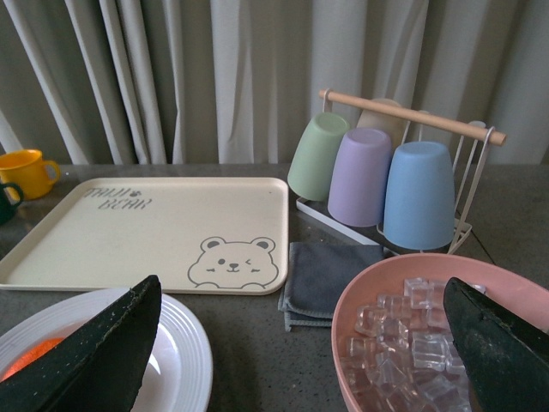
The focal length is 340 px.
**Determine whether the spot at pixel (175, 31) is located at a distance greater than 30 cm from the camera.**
yes

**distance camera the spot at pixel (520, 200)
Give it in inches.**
22.2 in

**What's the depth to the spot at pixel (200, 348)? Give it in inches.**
12.0 in

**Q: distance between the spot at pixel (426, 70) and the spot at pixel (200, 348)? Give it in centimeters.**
55.6 cm

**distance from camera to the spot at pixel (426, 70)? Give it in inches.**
22.7 in

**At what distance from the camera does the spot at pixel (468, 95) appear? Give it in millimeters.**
599 mm

